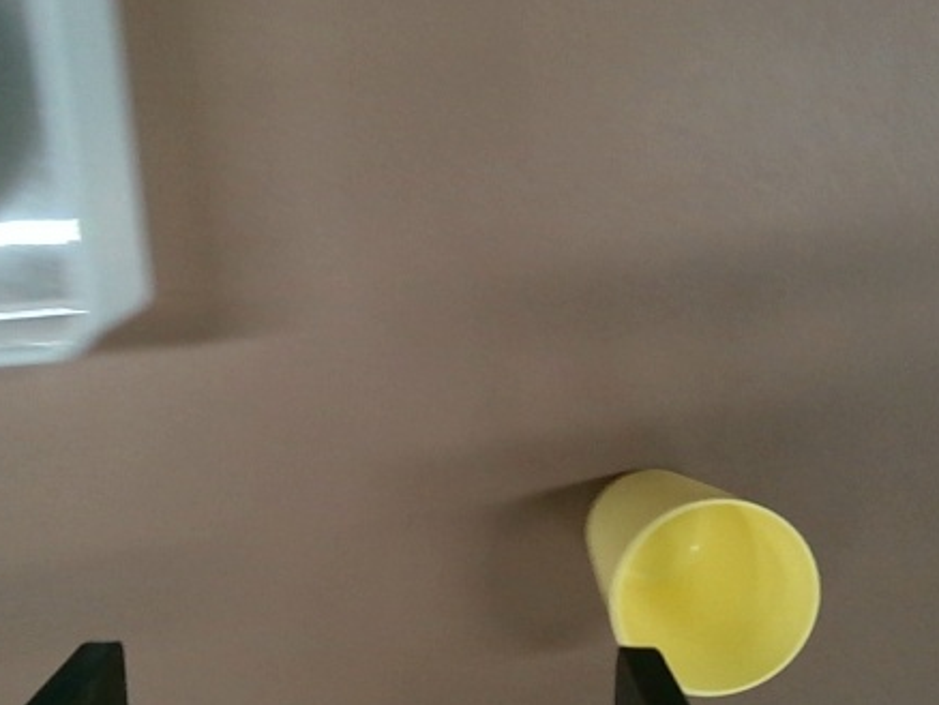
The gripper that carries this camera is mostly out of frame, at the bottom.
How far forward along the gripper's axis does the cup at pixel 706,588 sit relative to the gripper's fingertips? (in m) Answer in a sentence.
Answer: Counting only the direction the gripper points, the cup at pixel 706,588 is ahead of the jaw tips by 0.183m.
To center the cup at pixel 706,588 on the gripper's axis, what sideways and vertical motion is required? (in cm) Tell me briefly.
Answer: Move 13.0cm to the right and 4.1cm down.
